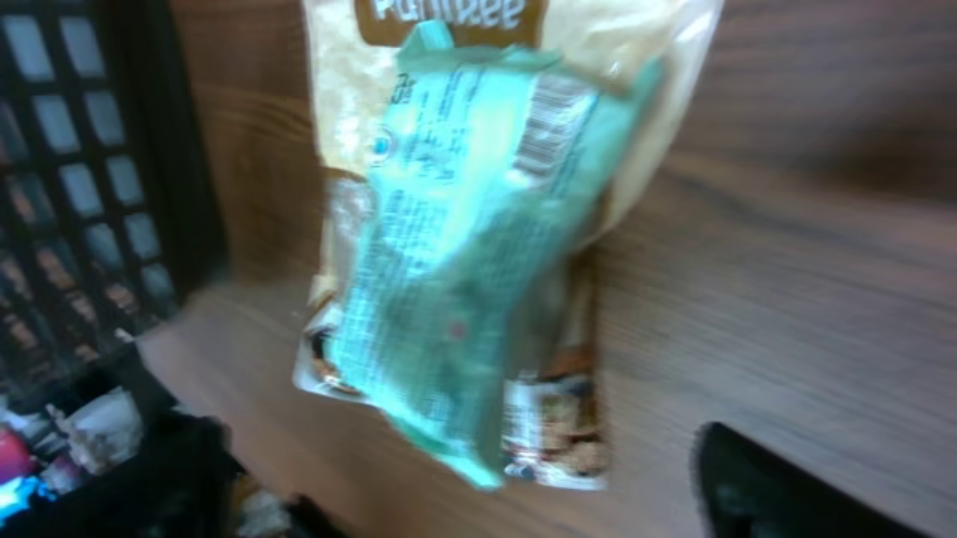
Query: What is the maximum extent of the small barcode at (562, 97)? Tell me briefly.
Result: Looks like 2.6 centimetres.
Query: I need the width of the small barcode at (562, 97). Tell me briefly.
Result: Maybe 1.3 centimetres.
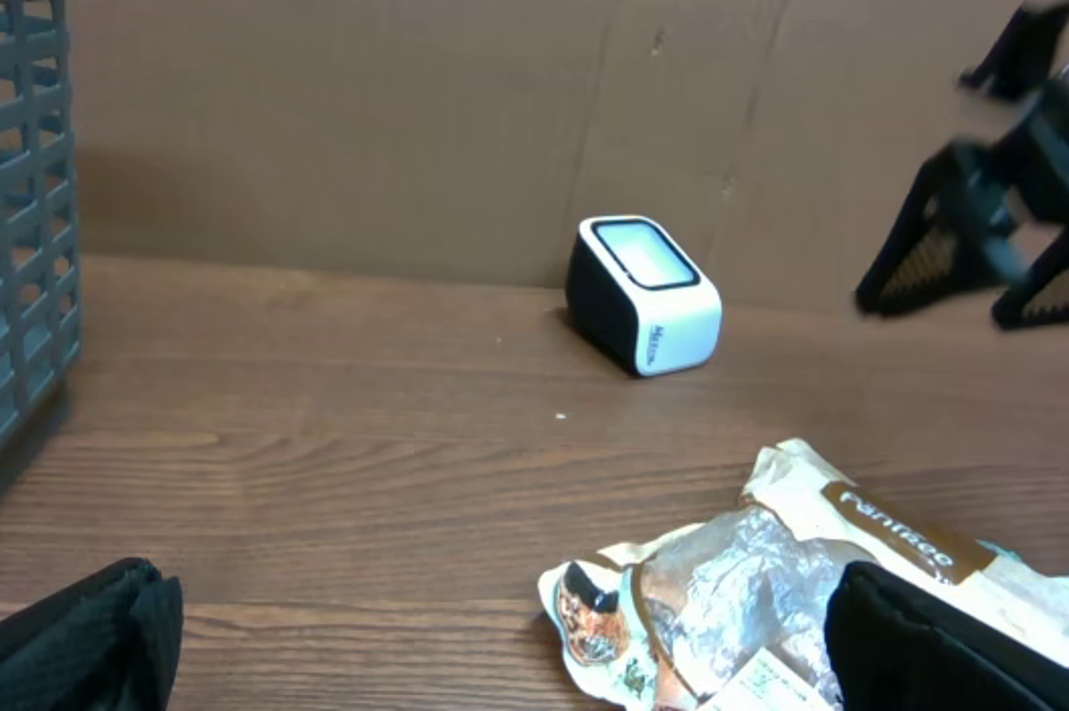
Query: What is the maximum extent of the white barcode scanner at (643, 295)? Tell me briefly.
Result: Looks like 14.5 centimetres.
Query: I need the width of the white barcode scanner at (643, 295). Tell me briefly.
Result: Maybe 10.2 centimetres.
